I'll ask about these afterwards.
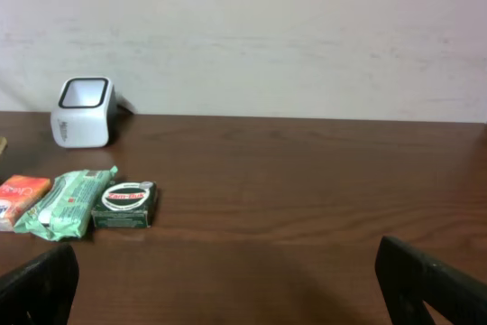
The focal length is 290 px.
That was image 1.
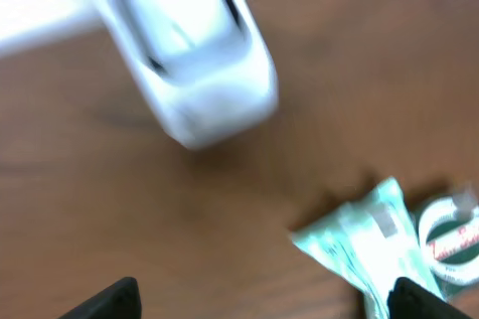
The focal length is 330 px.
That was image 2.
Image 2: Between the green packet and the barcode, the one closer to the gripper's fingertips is the barcode.
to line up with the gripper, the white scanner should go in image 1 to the right.
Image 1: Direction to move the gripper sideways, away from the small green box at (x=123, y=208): right.
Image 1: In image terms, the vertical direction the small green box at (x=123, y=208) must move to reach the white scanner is up.
